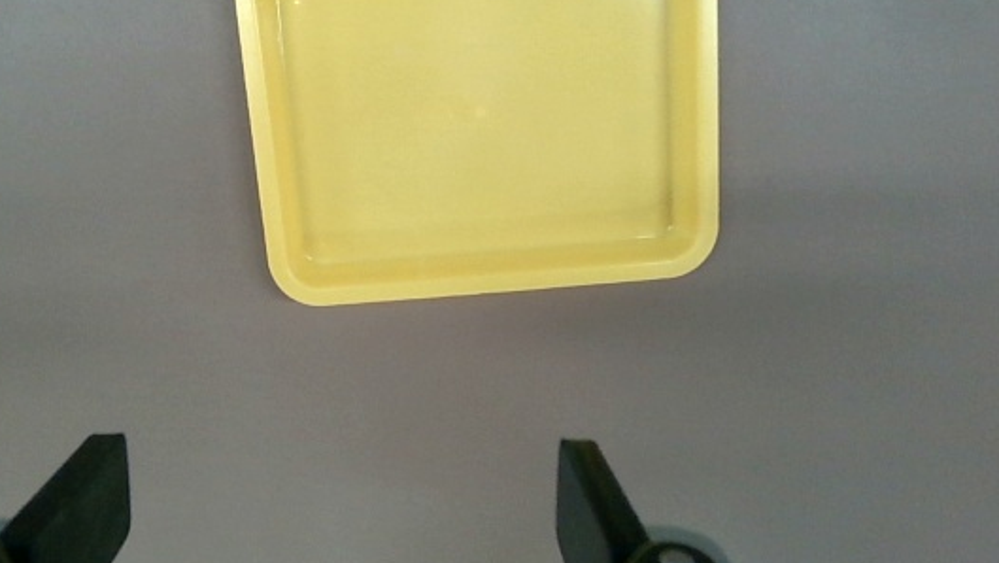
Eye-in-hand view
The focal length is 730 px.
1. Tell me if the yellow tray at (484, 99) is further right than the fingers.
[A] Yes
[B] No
A
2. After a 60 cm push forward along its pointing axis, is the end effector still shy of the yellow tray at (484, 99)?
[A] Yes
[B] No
B
